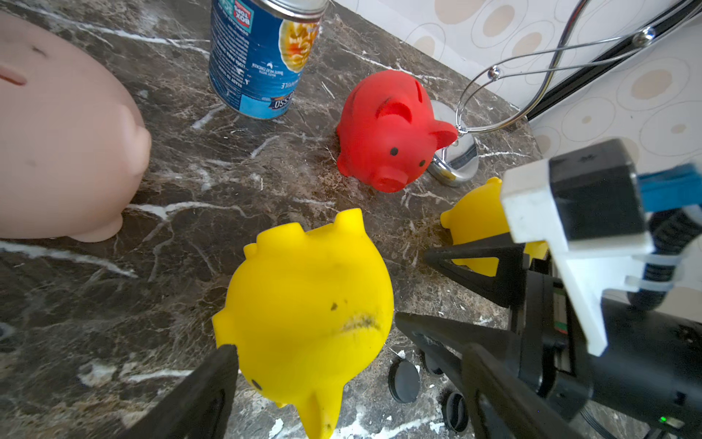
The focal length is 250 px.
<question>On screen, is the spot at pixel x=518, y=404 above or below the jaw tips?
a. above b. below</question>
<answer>b.</answer>
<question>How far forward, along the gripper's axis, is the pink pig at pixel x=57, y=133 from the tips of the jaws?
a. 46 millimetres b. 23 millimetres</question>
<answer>a.</answer>
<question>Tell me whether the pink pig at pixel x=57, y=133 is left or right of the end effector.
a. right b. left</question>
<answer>b.</answer>
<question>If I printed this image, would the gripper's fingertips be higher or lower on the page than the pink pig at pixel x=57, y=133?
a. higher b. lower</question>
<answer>b.</answer>
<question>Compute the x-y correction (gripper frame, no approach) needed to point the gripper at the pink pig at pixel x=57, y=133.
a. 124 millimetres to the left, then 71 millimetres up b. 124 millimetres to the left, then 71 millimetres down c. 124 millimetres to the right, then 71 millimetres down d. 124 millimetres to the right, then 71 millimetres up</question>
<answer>a.</answer>
